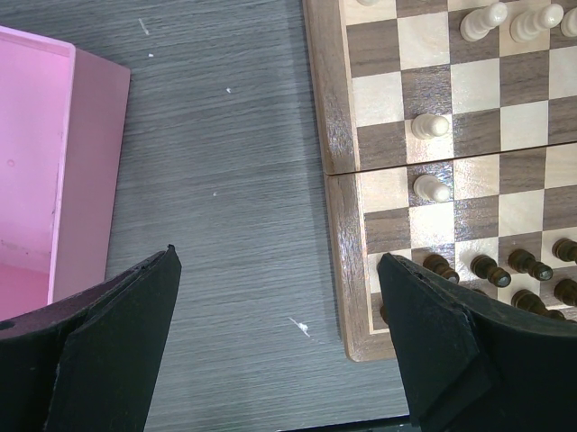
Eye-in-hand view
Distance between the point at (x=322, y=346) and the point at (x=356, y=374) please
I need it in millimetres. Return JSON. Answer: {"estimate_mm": 41}
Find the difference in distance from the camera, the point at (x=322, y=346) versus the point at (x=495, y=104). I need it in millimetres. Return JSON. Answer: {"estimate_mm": 68}
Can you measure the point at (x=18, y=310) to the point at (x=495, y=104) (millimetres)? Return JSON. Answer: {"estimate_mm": 326}
